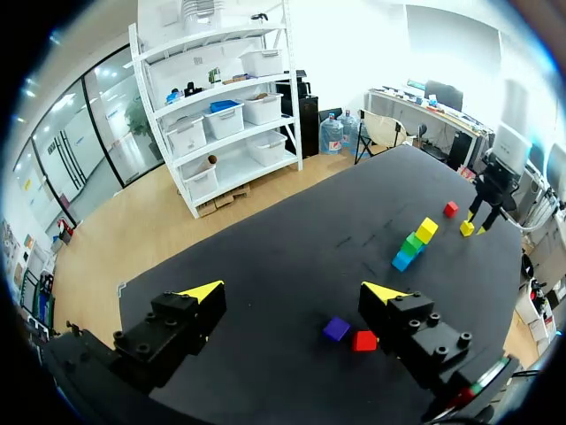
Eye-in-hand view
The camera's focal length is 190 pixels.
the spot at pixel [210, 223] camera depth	1.45 m
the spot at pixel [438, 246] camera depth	0.33 m
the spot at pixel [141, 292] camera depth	0.29 m
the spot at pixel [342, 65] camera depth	1.77 m
